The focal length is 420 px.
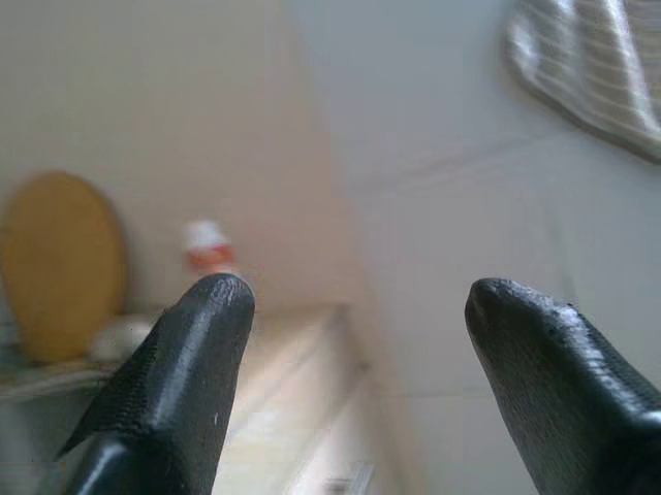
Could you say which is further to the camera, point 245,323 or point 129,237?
point 129,237

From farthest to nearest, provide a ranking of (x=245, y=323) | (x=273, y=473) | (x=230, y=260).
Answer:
(x=230, y=260)
(x=273, y=473)
(x=245, y=323)

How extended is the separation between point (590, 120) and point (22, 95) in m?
0.942

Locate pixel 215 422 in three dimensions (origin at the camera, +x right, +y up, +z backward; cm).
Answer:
(-2.1, -3.1, -7.4)

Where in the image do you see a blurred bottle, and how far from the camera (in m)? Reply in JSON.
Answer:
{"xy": [208, 244], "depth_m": 0.711}

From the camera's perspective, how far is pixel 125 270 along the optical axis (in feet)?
2.717

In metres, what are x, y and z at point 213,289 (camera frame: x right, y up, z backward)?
(-0.024, -0.008, -0.086)

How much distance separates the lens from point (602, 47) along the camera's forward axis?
1.209 ft

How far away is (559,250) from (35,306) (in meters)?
0.871

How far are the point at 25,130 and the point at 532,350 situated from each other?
3.315 ft

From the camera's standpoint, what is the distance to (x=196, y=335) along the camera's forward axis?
2.75 inches

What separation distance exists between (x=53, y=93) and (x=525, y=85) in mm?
812

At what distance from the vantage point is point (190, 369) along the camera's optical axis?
0.064 metres

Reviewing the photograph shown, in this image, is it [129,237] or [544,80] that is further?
[129,237]

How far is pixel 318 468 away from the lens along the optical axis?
344 millimetres

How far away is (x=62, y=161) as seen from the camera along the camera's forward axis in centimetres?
81.1

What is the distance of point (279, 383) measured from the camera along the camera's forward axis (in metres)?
0.335

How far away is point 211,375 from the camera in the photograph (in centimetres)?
7.1
